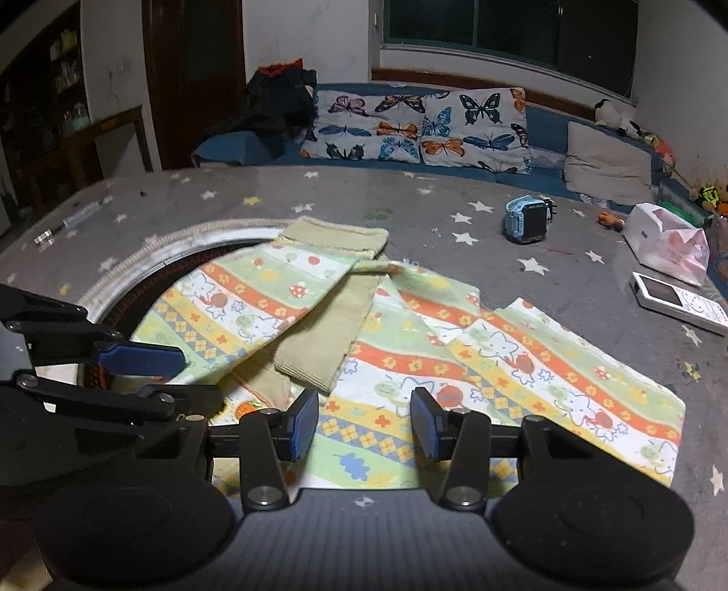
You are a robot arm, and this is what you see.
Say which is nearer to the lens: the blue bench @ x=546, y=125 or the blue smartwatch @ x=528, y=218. It looks like the blue smartwatch is nearer.
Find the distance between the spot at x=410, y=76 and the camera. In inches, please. Approximately 68.3 in.
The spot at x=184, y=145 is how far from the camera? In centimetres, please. Roughly 207.1 cm from the viewpoint.
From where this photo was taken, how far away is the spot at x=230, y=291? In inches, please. I'd estimate 8.7 in.
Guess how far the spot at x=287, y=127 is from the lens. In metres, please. 1.451 m, roughly.
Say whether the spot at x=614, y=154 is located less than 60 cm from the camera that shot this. no
